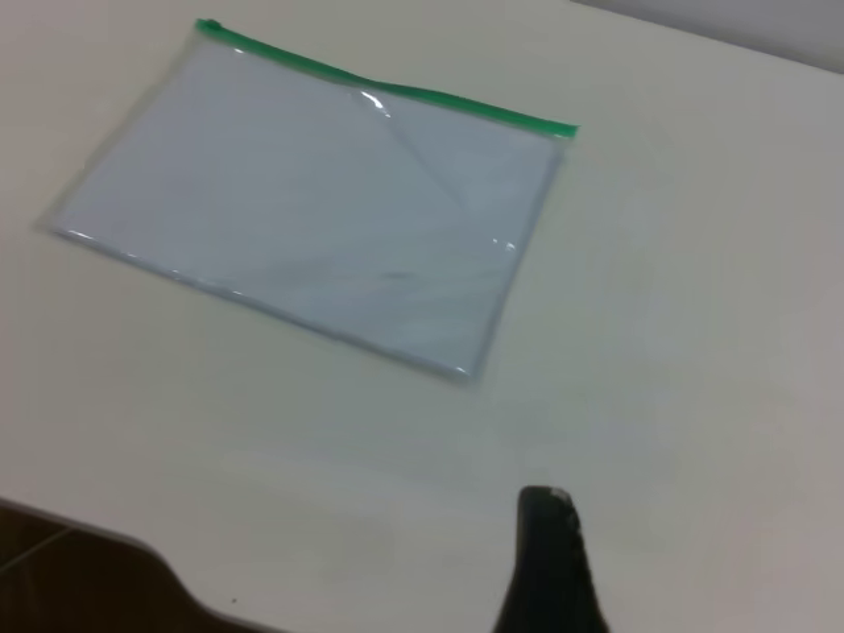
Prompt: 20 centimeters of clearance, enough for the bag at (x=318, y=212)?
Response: No.

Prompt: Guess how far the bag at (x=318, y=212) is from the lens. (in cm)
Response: 58.0 centimeters.

